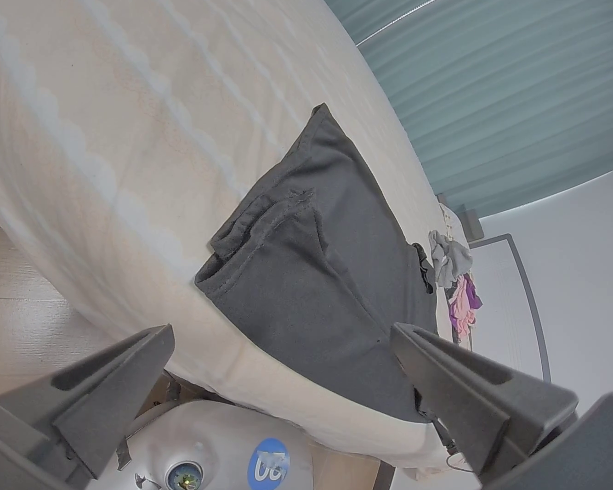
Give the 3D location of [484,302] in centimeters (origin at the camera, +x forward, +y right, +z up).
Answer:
(141.2, 119.1, -41.0)

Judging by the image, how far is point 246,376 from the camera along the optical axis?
0.17 metres

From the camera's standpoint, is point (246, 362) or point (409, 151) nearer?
point (246, 362)

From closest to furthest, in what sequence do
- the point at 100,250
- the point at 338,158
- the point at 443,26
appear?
the point at 100,250 → the point at 338,158 → the point at 443,26

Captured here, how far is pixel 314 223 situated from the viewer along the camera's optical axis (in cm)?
23.6

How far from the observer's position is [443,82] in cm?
125.7

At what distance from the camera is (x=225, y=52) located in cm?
19.1

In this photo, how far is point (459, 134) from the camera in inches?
58.12

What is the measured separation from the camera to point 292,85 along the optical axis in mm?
289

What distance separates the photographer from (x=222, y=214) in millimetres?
162

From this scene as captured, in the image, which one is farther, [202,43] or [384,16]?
[384,16]

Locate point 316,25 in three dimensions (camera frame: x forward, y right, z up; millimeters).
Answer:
(507, 43, 610)

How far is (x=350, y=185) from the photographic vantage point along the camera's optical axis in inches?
13.46

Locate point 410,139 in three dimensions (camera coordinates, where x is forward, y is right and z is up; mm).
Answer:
(1620, 796, 765)

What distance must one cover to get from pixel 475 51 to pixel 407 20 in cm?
47.7

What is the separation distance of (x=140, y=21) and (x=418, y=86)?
5.738 feet

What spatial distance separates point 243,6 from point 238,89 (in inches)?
8.19

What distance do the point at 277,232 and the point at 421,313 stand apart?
451mm

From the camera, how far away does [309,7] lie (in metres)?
0.56

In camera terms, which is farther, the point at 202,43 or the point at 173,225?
the point at 202,43

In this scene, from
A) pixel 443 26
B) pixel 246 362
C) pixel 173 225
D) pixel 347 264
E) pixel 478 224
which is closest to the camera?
pixel 173 225

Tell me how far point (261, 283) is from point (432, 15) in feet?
5.98

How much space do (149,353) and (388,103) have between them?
1387mm
